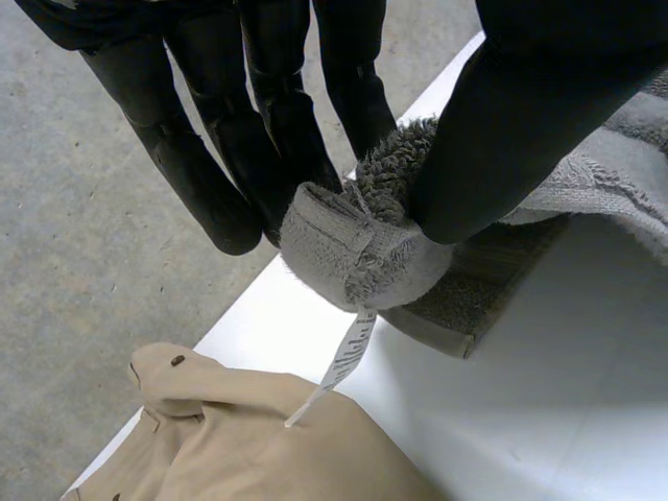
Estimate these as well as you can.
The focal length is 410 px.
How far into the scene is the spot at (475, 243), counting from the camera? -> 14.7 in
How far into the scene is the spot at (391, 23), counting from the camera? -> 29.1 in
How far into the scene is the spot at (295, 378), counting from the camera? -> 13.9 in
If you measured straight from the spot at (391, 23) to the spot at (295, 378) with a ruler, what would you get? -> 26.3 in
